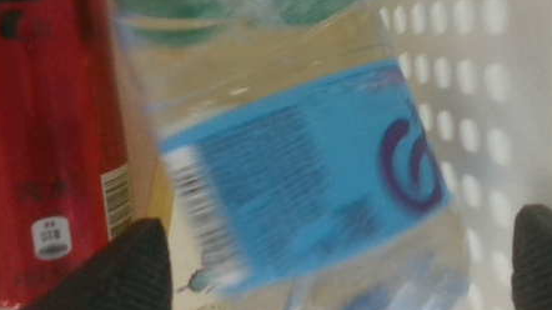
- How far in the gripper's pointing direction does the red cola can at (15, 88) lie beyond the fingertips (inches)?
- Close to 2.2 in.
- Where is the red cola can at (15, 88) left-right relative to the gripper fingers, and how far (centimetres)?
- About 9.4 cm to the left.
